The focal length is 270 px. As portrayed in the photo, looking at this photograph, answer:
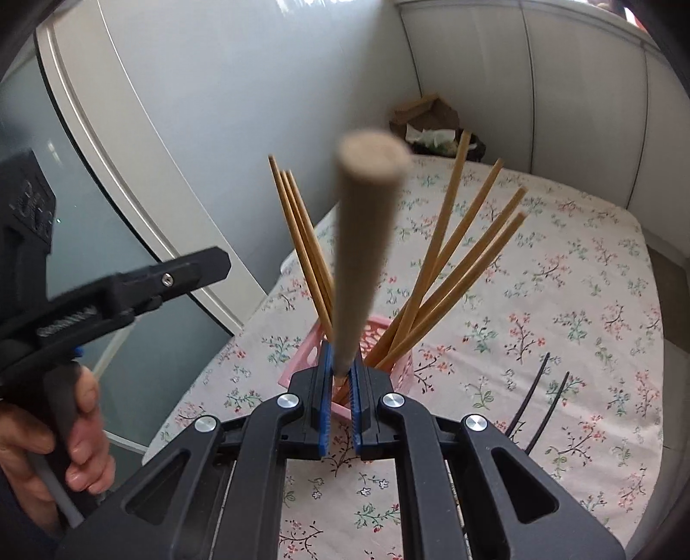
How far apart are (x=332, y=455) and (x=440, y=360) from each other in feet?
0.478

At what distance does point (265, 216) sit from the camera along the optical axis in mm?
491

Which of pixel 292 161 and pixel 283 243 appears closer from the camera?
pixel 292 161

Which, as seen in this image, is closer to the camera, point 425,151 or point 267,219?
point 267,219

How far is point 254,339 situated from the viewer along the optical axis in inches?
13.14

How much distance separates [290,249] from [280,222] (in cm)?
7.0

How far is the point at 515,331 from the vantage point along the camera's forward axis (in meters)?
0.245

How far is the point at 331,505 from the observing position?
0.187 m

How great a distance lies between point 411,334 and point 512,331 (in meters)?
0.180

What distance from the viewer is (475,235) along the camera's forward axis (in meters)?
0.344

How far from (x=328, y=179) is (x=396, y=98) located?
0.389m

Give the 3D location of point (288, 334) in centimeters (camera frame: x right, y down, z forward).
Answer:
(-6.7, 6.4, 33.0)

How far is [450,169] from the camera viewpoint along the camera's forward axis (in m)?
0.461

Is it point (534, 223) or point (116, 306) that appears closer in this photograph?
point (116, 306)

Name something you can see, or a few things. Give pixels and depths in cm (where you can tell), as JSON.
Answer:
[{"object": "table", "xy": [561, 302], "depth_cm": 24.0}, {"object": "pink basket", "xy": [382, 328]}]

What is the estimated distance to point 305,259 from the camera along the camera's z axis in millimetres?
187

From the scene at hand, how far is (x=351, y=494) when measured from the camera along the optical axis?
0.625ft

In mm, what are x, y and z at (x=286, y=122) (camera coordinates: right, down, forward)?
(-105, -316, 440)
